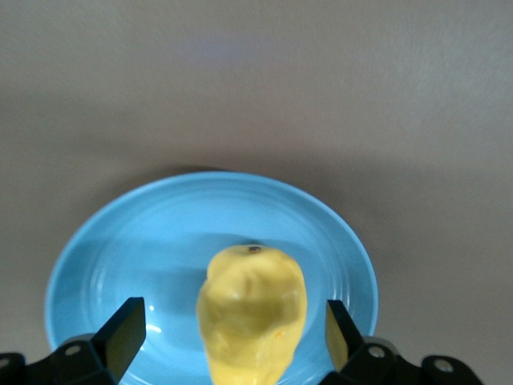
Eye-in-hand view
> The distance from the gripper fingertips to the potato is what?
About 1.4 cm straight-line.
